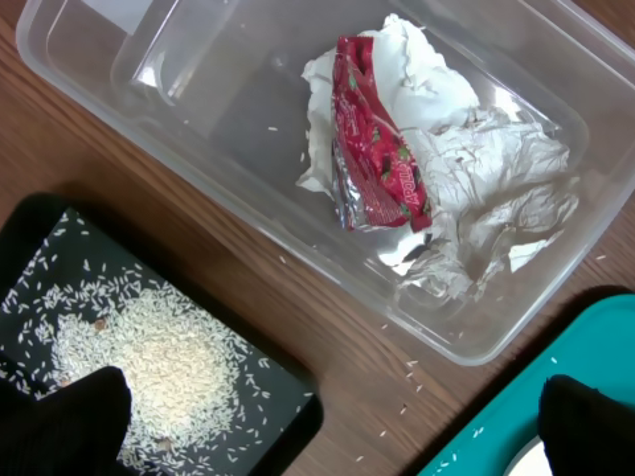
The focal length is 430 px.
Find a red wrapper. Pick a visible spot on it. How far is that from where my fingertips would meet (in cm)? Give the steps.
Where the fingertips would meet: pixel (331, 391), depth ~ 9.5 cm
Red wrapper: pixel (380, 189), depth ~ 28.0 cm
Forward = object depth - fingertip depth = 28.0 - 9.5 = 18.5 cm
Right of the fingertips ~ 3.0 cm
Down from the fingertips ~ -6.6 cm
Straight-line distance = sqrt(forward**2 + right**2 + down**2) = sqrt(18.5**2 + 3.0**2 + (-6.6)**2) = 19.9 cm
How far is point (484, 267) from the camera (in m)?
0.274
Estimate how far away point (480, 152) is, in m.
0.302
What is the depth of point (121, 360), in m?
0.349
